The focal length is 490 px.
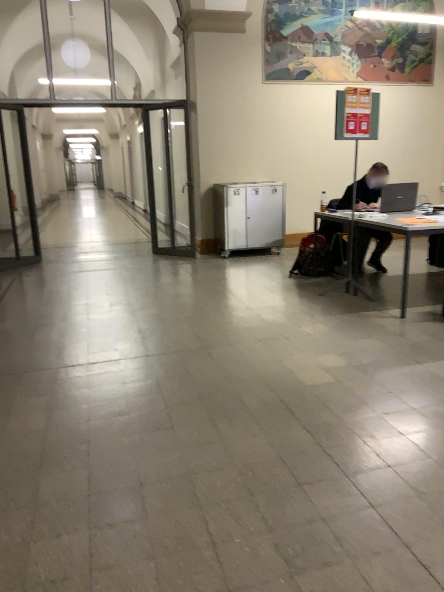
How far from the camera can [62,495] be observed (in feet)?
6.26

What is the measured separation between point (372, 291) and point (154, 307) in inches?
80.5

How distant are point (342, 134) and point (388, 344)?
1.93 meters

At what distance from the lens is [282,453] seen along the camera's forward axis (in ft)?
7.03

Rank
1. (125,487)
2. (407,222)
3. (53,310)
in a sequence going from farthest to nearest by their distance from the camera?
(53,310) → (407,222) → (125,487)

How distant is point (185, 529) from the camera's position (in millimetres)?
1708

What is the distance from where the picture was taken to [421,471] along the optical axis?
1987 millimetres

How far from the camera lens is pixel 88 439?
2299 millimetres

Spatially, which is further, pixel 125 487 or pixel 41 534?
pixel 125 487

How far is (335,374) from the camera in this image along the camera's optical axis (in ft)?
9.62

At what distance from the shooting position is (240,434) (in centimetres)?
230

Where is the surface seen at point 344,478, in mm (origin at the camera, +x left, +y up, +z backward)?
(-489, -749, -1951)

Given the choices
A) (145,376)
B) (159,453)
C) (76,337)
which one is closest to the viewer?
(159,453)

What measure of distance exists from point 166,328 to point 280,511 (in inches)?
87.0

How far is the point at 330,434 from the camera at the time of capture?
7.46 feet

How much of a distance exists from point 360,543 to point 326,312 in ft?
8.61

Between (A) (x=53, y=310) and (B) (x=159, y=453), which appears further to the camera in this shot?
(A) (x=53, y=310)

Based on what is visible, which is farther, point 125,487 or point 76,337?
point 76,337

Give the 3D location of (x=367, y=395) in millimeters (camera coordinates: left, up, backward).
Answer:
(-788, -570, -2650)

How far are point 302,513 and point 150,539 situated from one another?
1.78 feet

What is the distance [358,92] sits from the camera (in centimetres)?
430

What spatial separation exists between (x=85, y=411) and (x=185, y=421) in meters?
0.54

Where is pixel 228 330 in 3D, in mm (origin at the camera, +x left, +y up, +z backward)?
(-60, -314, -3754)
